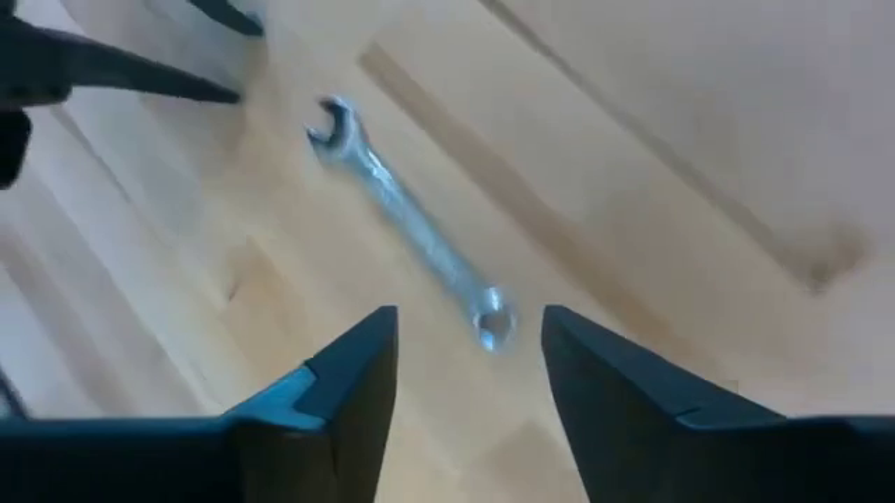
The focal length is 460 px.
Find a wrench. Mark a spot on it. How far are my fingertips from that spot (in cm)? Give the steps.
Where the fingertips would meet: pixel (491, 326), depth ≈ 10.9 cm
Wrench: pixel (343, 148), depth ≈ 17.5 cm
Forward = object depth − fingertip depth = 17.5 − 10.9 = 6.6 cm
Right of the fingertips ≈ -5.0 cm
Down from the fingertips ≈ -5.6 cm
Total distance = √(forward² + right² + down²) = √(6.6² + (-5.0)² + (-5.6)²) = 10.0 cm
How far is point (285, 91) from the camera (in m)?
0.182
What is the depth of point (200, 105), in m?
0.200
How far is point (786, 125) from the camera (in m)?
0.121
